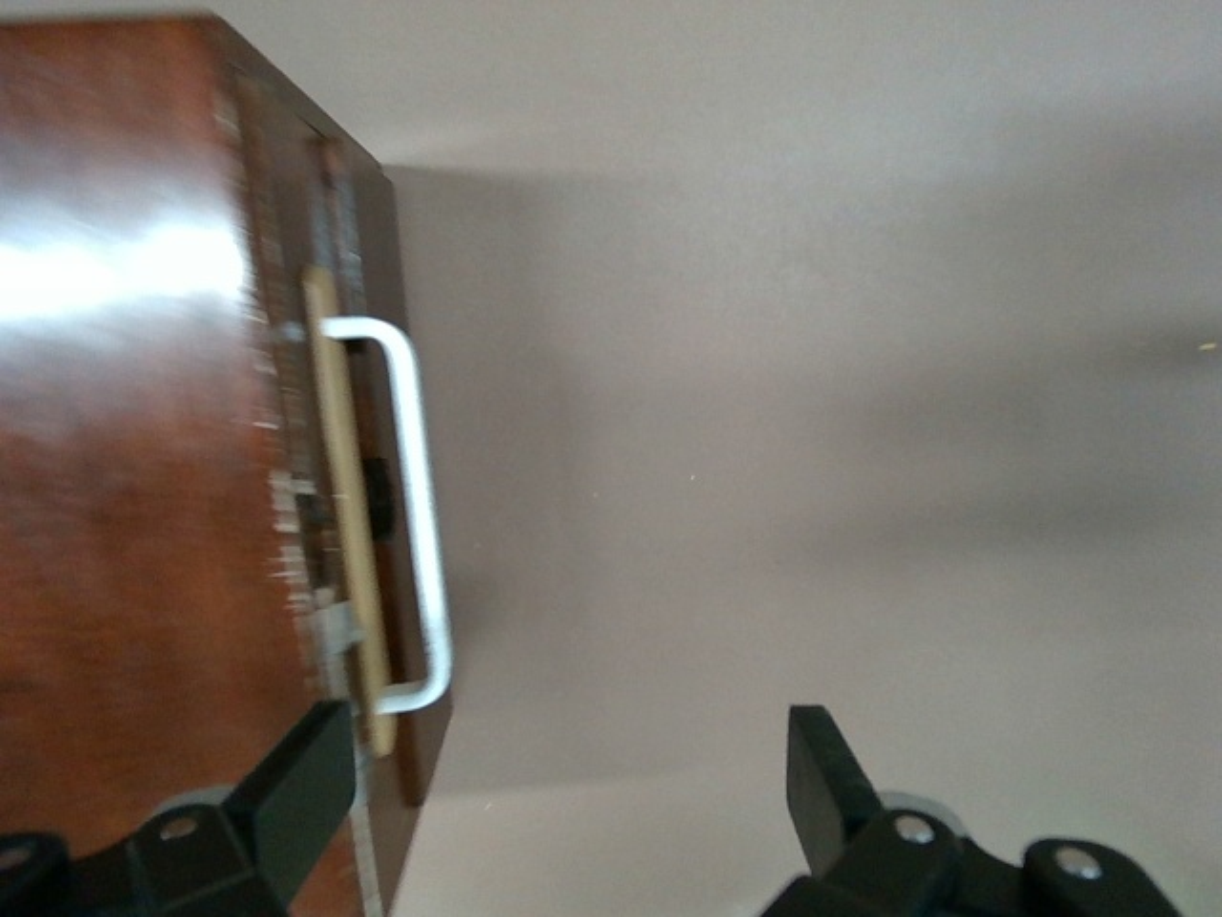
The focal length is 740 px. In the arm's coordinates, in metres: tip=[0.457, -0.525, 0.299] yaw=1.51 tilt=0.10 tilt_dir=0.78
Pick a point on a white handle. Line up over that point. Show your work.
White handle: pixel (401, 698)
Going straight down, the gripper lands at: (564, 494)
Error right in the image ≈ -0.070 m
Error up in the image ≈ -0.054 m
Image right, in the arm's axes = (cos(yaw), sin(yaw)) = (cos(1.51), sin(1.51)) = (0.061, 0.998)
Image up, in the arm's axes = (-sin(yaw), cos(yaw)) = (-0.998, 0.061)
Move = error right × image right + error up × image up = -0.070 × (0.061, 0.998) + (-0.054) × (-0.998, 0.061) = (0.050, -0.073) m
Goal = tip + move = (0.457, -0.525) + (0.050, -0.073) = (0.507, -0.598) m
Length of the move = √(0.050² + (-0.073)²) = 0.088 m
Lined up before the move (within 0.02 m)? 0.088 ≥ 0.02, so no
